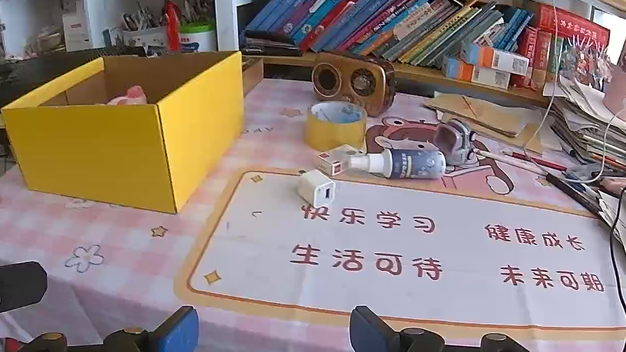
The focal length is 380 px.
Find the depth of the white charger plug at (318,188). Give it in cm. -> 36.7
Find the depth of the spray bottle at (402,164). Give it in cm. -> 40.7
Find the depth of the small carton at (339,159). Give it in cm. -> 43.2
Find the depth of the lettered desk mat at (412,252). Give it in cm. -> 32.8
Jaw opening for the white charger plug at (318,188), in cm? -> 4.1
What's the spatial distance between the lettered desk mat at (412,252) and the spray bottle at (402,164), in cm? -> 12.4
